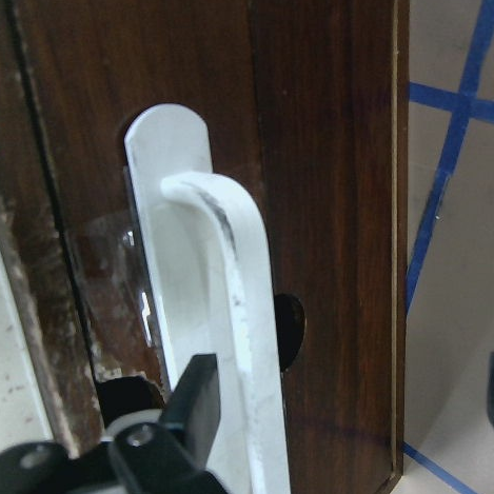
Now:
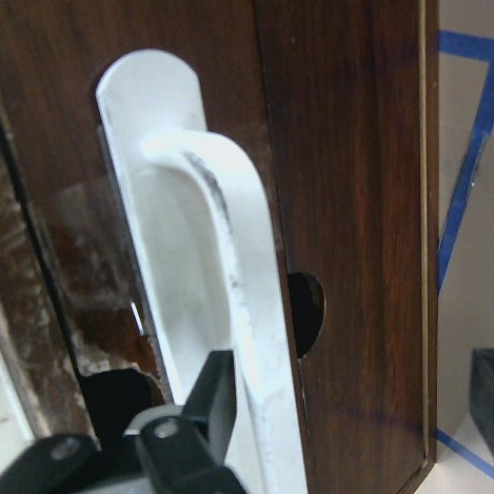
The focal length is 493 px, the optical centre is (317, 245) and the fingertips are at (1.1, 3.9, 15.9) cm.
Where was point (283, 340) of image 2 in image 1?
[275, 351]
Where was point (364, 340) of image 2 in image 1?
[339, 357]
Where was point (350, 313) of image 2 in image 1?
[327, 331]
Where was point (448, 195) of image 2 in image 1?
[415, 227]
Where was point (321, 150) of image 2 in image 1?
[306, 185]
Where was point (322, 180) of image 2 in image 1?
[306, 212]
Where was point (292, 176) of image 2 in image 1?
[280, 208]
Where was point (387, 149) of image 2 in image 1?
[362, 184]
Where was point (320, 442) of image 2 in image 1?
[298, 451]
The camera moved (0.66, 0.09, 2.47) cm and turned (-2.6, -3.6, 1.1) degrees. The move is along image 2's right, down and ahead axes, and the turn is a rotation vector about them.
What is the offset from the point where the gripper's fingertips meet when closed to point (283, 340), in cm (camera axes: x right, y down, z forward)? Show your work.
Same point in image 1: (275, 351)
Lens distortion: small
Corrected for the turn = (275, 351) rotated by (2.6, 3.6, -1.1) degrees = (308, 328)
Parallax in x = 308 - 283 = 25 px
Pixels from centre = 308 - 317 = -9 px
Depth = (focal length × move right - pixels from centre × move ahead) / parallax = (493 × 0.66 - (-9) × 2.47) / 25 = (325.38 - (-22.23)) / 25 = 347.61 / 25 = 13.9 cm
Right of the camera = (x - centre x) × depth / focal length = (283 - 317) × 13.9 / 493 = -1.0 cm
Down from the camera = (y - centre y) × depth / focal length = (340 - 245) × 13.9 / 493 = 2.7 cm
Offset = (right, down, depth) - fingertips = (-1.0, 2.7, 13.9) - (1.1, 3.9, 15.9) = (-2.1, -1.2, -2.0) cm
Between the fingers? maybe
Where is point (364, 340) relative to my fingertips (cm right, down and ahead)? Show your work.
Same point in image 1: (339, 357)
Lens distortion: small
Corrected for the turn = (339, 357) rotated by (2.6, 3.6, -1.1) degrees = (372, 333)
Parallax in x = 372 - 364 = 8 px, too small to triangulate
Depth ≈ 24.1 cm
Right of the camera = (x - centre x) × depth / focal length = (364 - 317) × 24.1 / 493 = 2.3 cm
Down from the camera = (y - centre y) × depth / focal length = (340 - 245) × 24.1 / 493 = 4.6 cm
Offset = (right, down, depth) - fingertips = (2.3, 4.6, 24.1) - (1.1, 3.9, 15.9) = (1.2, 0.7, 8.2) cm
Between the fingers? no
